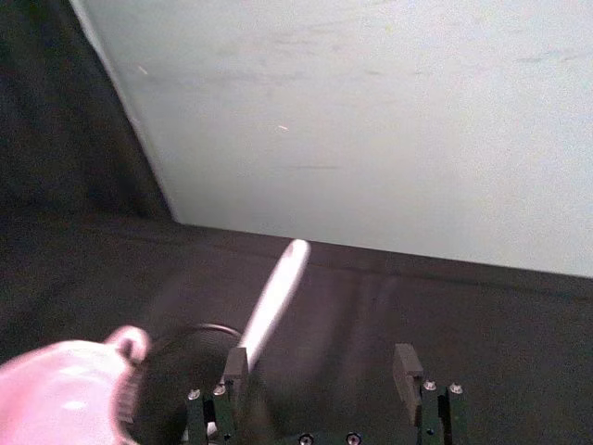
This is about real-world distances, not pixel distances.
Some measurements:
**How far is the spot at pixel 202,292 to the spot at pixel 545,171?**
0.590 m

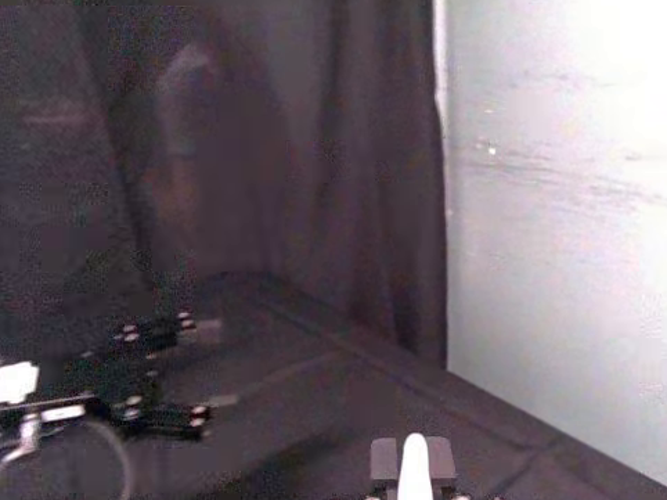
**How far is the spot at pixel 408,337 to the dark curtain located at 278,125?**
0.433 m

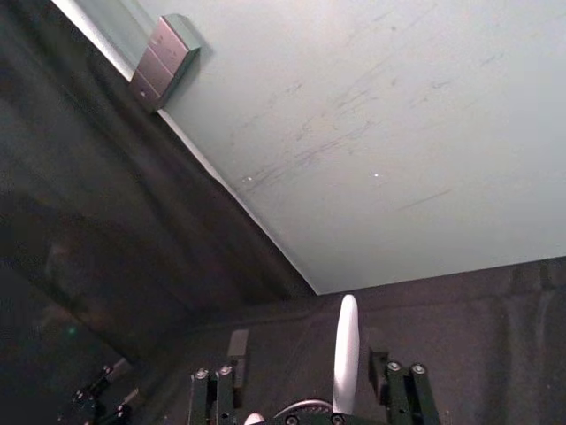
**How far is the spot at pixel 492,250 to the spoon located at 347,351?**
0.662 m

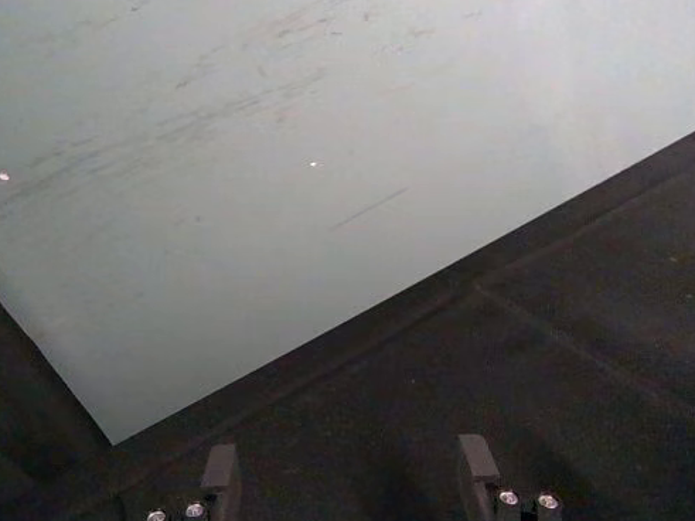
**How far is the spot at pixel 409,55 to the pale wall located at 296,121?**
0.171 m

